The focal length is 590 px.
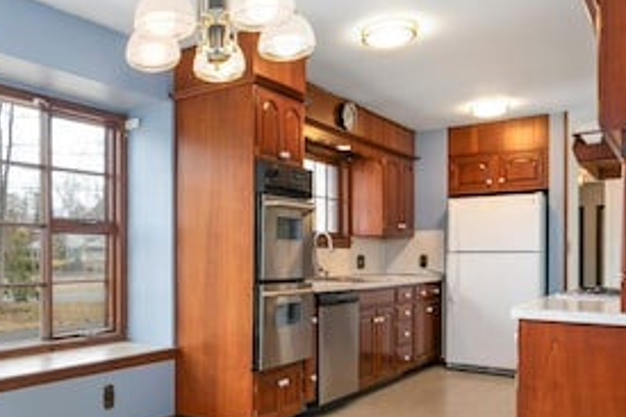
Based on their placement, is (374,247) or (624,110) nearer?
(624,110)

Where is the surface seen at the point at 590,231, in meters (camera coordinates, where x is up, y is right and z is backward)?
(-0.27, 2.56, -6.77)

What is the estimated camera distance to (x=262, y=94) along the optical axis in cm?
384

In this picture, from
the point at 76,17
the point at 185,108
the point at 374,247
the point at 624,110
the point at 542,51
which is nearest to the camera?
the point at 624,110

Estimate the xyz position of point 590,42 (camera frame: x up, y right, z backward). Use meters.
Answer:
(1.05, 1.68, -4.60)

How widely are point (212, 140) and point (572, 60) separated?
2723 mm

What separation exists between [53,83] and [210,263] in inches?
58.9

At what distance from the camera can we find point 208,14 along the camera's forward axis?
1.90m

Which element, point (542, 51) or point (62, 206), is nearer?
point (62, 206)

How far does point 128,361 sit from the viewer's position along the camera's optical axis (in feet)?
11.0

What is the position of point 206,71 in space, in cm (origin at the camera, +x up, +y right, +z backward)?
(47, -39, -206)

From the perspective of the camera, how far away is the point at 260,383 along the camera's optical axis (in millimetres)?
3682

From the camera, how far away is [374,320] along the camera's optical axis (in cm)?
526

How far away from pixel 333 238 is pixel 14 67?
3.76 m

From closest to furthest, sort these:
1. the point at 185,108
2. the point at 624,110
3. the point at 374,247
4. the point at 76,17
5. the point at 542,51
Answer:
the point at 624,110, the point at 76,17, the point at 185,108, the point at 542,51, the point at 374,247

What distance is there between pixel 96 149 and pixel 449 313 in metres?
4.16

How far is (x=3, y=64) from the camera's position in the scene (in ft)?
9.72

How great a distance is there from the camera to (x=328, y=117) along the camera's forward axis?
5.34 meters

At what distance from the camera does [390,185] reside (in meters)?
6.57

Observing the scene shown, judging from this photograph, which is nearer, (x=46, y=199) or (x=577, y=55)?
(x=46, y=199)

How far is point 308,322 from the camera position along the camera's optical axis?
4219mm

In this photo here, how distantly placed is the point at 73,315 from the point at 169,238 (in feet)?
2.76

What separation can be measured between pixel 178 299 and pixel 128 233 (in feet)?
2.01
